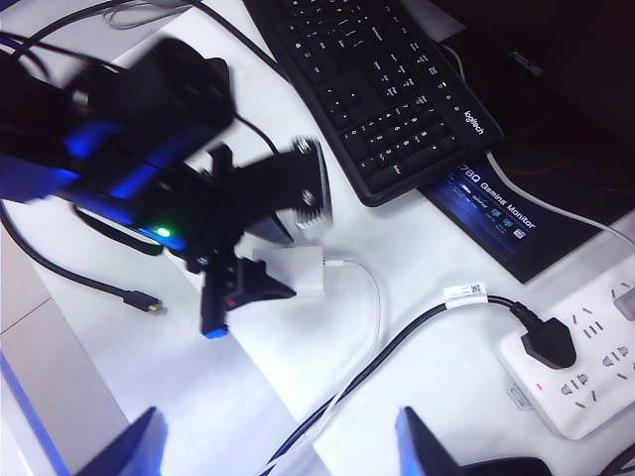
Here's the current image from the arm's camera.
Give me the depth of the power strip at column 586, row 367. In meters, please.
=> Roughly 0.363 m from the viewpoint.
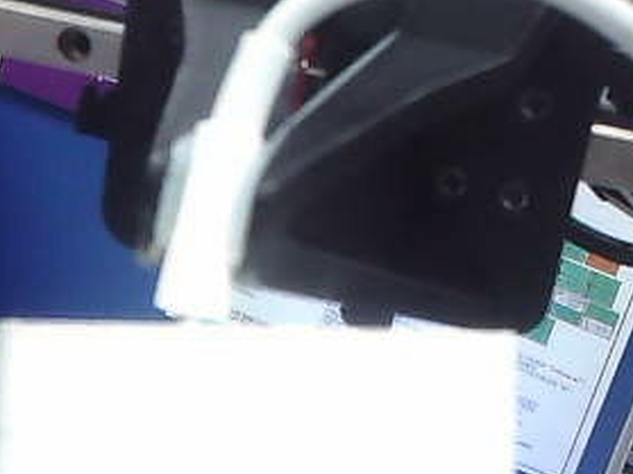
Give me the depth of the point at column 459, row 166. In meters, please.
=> Roughly 0.166 m from the viewpoint.
